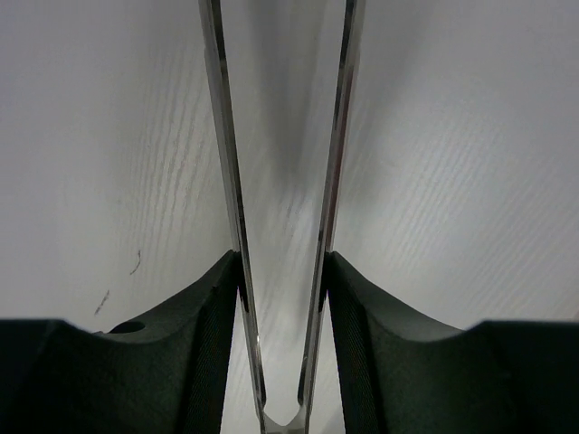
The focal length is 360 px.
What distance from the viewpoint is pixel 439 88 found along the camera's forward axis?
0.14m

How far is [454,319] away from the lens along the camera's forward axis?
7.79 inches

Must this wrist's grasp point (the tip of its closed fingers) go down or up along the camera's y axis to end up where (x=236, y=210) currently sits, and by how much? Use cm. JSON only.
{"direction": "up", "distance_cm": 2.2}

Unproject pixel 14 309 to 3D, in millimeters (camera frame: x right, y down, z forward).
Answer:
(-167, 55, 212)

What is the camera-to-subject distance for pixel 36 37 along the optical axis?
5.39 inches

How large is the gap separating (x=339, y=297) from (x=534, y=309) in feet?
0.47

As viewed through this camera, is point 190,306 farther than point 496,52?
No

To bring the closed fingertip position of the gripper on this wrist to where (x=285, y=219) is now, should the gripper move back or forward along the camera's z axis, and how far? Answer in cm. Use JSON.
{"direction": "forward", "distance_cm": 2.2}

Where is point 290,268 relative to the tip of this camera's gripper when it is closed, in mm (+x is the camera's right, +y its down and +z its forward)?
(4, 8, 36)

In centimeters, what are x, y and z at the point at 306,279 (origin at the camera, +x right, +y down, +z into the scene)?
(0.8, 3.2, 18.8)

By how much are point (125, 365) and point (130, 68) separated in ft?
0.43

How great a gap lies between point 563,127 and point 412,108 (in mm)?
62

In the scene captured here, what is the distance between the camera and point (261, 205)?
0.17m

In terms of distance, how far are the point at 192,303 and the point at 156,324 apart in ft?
0.05

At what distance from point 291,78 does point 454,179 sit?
0.273 feet

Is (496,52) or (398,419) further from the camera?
(496,52)

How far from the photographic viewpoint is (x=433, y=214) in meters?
0.17

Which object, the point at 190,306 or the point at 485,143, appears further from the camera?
the point at 485,143

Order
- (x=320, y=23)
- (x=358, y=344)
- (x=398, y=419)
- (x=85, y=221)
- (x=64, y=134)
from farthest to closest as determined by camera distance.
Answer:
(x=85, y=221) > (x=64, y=134) > (x=320, y=23) > (x=358, y=344) > (x=398, y=419)

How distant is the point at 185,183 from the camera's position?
16.5cm

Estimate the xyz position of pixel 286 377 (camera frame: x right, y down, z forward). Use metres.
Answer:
(-0.003, 0.103, 0.230)

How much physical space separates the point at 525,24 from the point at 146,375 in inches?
6.27

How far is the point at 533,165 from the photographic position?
0.497ft

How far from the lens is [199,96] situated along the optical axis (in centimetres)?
14.5

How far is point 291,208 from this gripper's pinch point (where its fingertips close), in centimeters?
3.0

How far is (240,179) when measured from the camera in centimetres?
16.2

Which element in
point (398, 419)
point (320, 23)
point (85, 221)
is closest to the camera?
point (398, 419)
